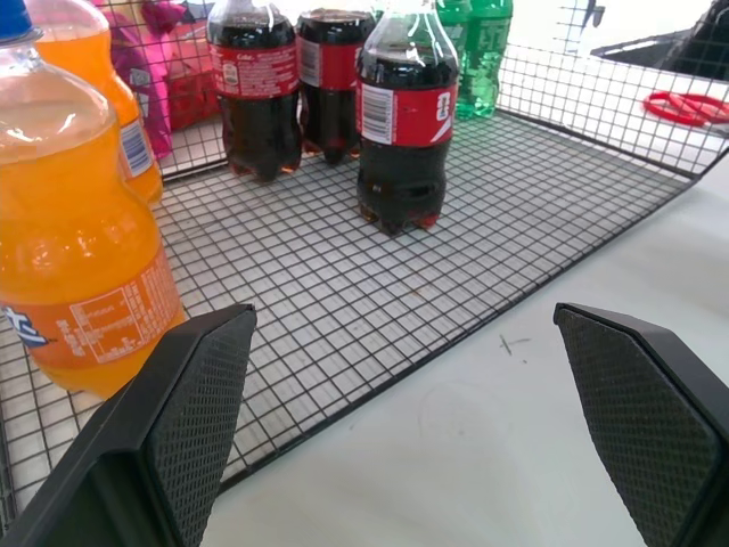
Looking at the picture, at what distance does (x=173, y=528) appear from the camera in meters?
0.064

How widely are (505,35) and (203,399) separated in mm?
472

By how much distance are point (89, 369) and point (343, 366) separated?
0.359ft

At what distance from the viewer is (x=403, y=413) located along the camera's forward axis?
201 mm

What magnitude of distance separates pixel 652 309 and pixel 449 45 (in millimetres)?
191

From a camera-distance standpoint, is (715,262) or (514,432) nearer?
(514,432)

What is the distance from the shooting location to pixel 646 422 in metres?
0.072

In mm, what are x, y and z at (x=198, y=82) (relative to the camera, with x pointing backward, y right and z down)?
(-431, -158, -187)

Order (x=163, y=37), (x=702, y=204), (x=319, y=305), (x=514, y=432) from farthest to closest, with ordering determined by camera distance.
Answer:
(x=163, y=37)
(x=702, y=204)
(x=319, y=305)
(x=514, y=432)

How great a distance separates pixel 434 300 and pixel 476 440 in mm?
88

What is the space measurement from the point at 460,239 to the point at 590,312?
0.712 feet

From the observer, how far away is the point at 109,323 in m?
0.172

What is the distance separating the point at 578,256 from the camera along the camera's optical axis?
29.2 centimetres

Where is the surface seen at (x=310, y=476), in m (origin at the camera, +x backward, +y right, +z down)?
(-0.178, -0.021, 0.080)

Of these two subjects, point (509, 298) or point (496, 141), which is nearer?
point (509, 298)

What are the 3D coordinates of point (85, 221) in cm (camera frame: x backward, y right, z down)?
(-15.3, -9.5, -1.9)

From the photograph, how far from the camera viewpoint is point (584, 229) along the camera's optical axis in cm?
31.7

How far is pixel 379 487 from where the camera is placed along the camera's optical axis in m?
0.175

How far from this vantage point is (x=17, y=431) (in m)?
0.191

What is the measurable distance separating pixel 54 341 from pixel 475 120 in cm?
43.1

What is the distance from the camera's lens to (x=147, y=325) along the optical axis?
0.608 ft

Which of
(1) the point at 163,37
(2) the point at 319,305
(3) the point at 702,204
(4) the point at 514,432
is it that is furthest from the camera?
(1) the point at 163,37

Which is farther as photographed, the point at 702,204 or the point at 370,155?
the point at 702,204
